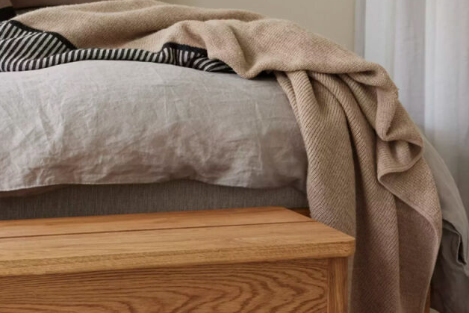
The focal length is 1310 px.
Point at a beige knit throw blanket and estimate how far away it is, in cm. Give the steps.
Position in the image: (337, 152)
Edge pixels: (146, 0), (427, 290)
Size in the image = √((427 - 146)² + (290 - 0)²) = 404 px
Real size ≈ 70.1 cm
Distance = focal length · real size / size in the image = 1310 · 70.1 / 404 = 227.3 cm
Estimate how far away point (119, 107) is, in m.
2.138
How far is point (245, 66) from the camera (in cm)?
230.0
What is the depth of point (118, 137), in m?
2.129
